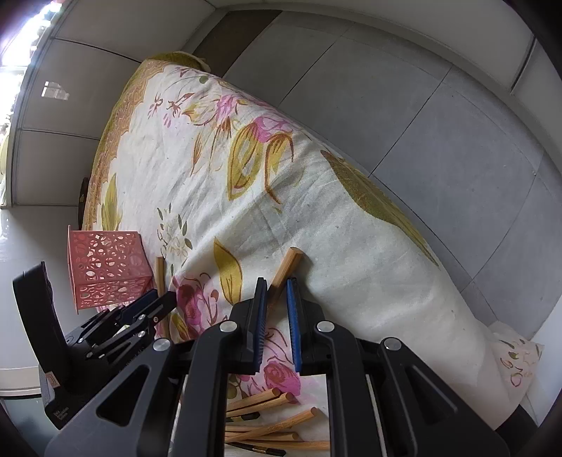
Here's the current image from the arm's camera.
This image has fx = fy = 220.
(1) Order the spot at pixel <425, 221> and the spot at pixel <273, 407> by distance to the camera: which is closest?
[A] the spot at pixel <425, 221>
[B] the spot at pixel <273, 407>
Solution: [B] the spot at pixel <273, 407>
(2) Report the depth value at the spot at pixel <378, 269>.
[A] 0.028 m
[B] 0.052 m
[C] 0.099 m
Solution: [C] 0.099 m
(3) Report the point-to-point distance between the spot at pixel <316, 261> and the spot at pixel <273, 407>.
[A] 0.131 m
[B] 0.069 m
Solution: [A] 0.131 m
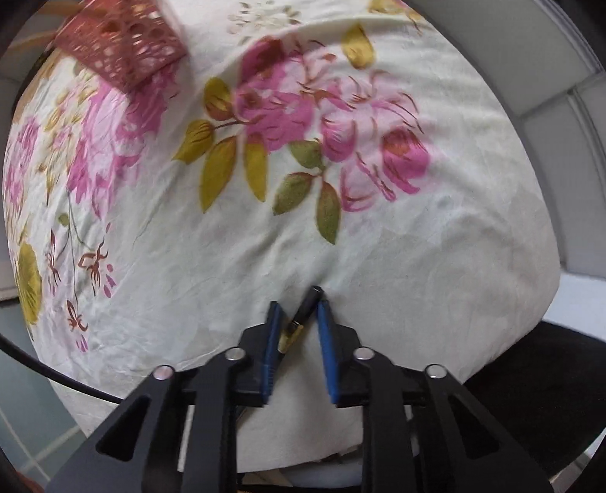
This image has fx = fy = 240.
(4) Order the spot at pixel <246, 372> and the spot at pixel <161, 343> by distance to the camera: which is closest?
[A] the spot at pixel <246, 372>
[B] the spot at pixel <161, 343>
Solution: [A] the spot at pixel <246, 372>
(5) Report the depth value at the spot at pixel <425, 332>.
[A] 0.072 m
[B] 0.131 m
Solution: [B] 0.131 m
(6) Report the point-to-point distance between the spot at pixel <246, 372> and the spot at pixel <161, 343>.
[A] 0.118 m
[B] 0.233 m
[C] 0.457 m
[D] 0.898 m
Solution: [A] 0.118 m
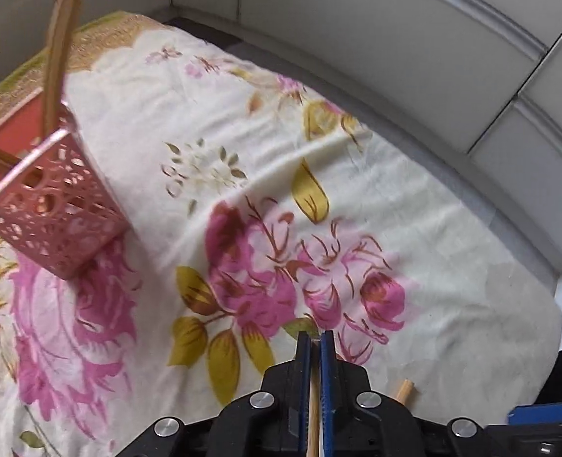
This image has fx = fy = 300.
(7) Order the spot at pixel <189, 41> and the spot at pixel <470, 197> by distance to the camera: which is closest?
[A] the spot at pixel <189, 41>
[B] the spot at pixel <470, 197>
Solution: [A] the spot at pixel <189, 41>
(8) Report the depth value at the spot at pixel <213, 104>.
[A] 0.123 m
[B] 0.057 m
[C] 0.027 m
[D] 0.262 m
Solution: [D] 0.262 m
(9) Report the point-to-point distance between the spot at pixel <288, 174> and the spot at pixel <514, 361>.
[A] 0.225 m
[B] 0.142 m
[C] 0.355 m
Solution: [A] 0.225 m
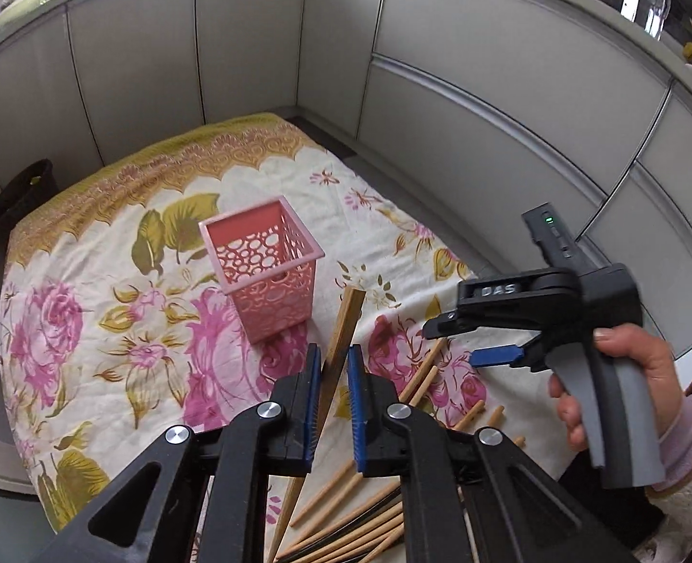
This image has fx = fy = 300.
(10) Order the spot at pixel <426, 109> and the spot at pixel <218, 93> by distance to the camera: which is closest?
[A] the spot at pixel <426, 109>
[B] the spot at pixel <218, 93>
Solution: [A] the spot at pixel <426, 109>
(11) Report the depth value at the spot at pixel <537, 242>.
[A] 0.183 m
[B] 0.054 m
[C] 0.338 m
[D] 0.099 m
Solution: [A] 0.183 m
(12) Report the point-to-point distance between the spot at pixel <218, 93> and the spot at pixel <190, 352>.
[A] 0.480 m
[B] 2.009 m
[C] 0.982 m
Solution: [C] 0.982 m
